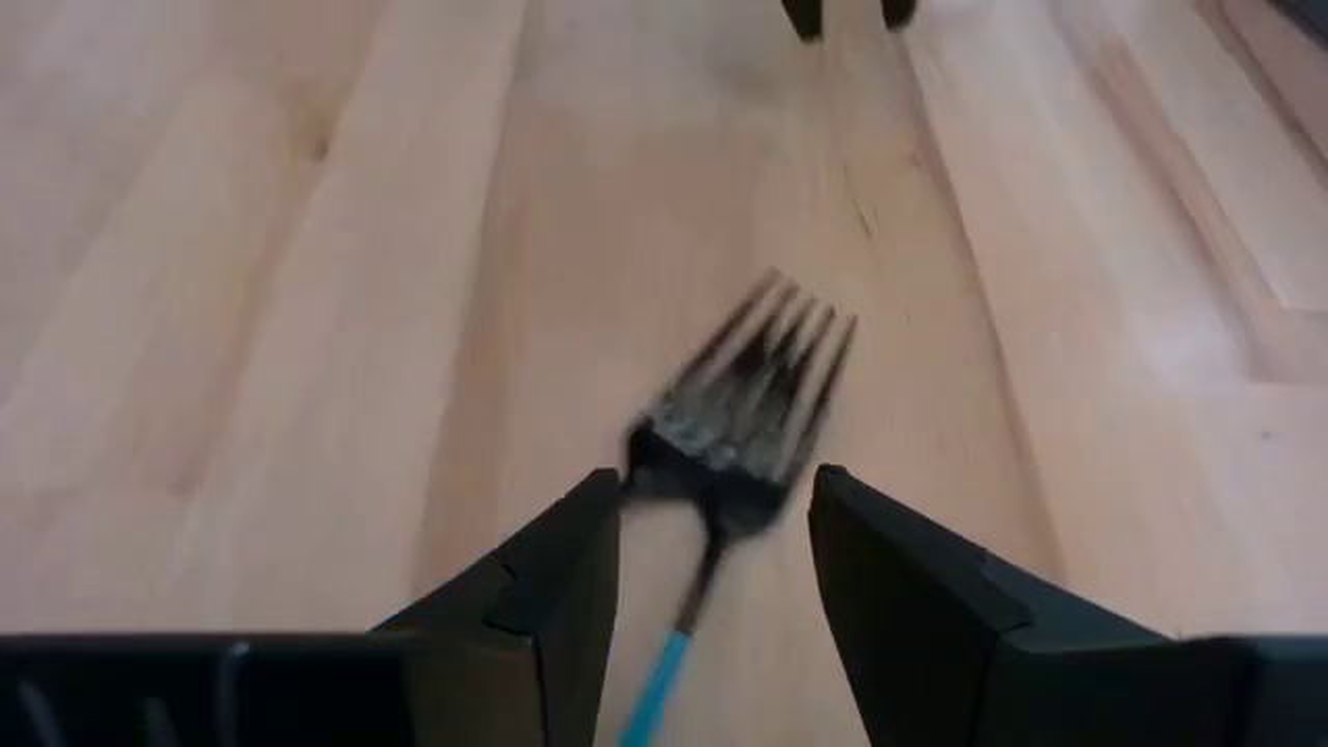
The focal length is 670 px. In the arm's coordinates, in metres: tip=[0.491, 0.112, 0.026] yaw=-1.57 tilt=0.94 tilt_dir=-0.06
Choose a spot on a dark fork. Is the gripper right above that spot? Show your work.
Dark fork: pixel (721, 438)
Where the gripper would land: (697, 558)
Offset right in the image ≈ 0.005 m
Offset up in the image ≈ 0.027 m
Image right, in the arm's axes = (cos(yaw), sin(yaw)) = (cos(-1.57), sin(-1.57)) = (0.001, -1.000)
Image up, in the arm's axes = (-sin(yaw), cos(yaw)) = (1.000, 0.001)
Move = offset right × image right + offset up × image up = 0.005 × (0.001, -1.000) + 0.027 × (1.000, 0.001) = (0.027, -0.005) m
Target = tip + move = (0.491, 0.112) + (0.027, -0.005) = (0.518, 0.107) m
Distance to move = √(0.027² + (-0.005)²) = 0.027 m
Lined up (within 0.02 m)? 0.027 ≥ 0.02, so no
